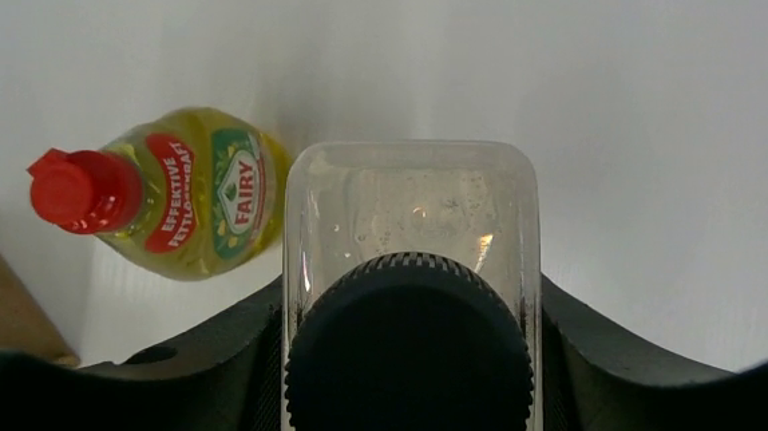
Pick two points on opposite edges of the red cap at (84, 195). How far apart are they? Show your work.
Physical size ≈ 2.8 cm
Opposite edges: (84, 151), (84, 233)
Apparent size = 233 - 151 = 82 px
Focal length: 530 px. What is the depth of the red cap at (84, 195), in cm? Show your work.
Distance from the camera = focal length · physical size / apparent size = 530 · 2.8 / 82 = 18.1 cm
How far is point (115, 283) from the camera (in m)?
0.369
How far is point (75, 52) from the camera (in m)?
0.373
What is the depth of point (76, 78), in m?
0.372
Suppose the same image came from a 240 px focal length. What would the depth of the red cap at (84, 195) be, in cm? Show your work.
Distance from the camera = focal length · physical size / apparent size = 240 · 2.8 / 82 = 8.2 cm
